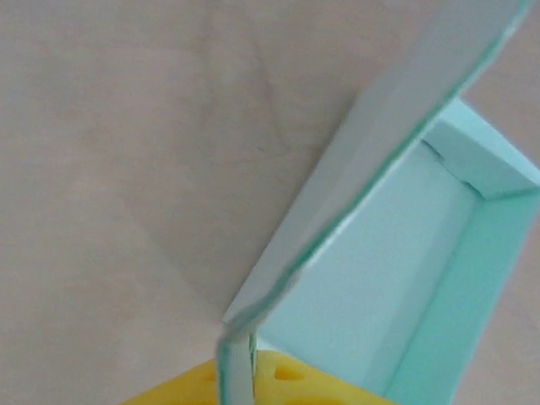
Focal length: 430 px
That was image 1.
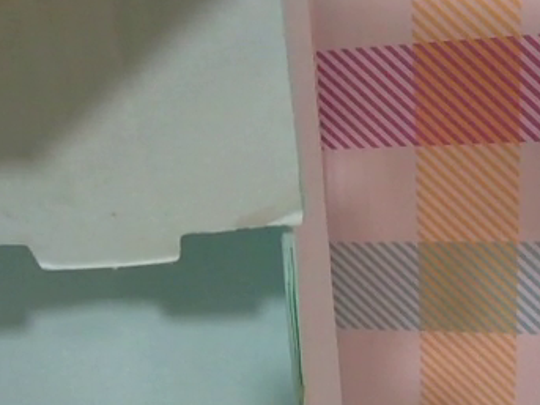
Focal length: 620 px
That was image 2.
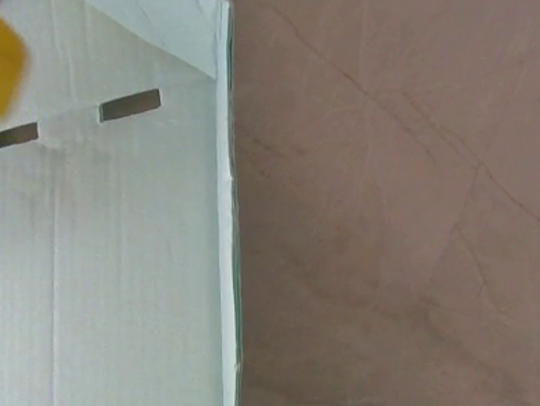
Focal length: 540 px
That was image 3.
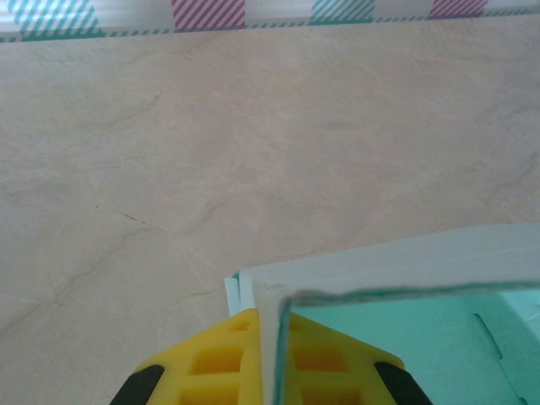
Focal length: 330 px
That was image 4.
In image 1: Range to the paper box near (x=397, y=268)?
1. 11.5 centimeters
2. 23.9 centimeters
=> 2.
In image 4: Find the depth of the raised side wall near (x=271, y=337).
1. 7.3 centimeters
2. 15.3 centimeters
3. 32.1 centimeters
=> 1.
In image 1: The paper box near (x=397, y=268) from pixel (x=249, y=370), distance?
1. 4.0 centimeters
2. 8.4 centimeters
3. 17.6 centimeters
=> 3.
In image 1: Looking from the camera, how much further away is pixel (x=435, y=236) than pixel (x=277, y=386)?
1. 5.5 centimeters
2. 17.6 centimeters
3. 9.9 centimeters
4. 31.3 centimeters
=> 2.
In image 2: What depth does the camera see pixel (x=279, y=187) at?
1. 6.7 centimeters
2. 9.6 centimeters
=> 1.
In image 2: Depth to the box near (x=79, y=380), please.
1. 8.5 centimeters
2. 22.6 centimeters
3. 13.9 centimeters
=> 3.
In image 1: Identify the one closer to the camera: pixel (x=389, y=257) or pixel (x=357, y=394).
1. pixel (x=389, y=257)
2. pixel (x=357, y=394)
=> 2.
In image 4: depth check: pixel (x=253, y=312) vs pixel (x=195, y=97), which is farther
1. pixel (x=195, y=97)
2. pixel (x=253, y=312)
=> 1.
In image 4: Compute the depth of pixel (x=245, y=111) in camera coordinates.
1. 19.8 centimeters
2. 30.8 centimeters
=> 2.
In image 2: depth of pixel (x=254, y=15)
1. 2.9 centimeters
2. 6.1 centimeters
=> 2.
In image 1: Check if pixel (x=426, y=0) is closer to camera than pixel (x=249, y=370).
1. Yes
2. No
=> 2.
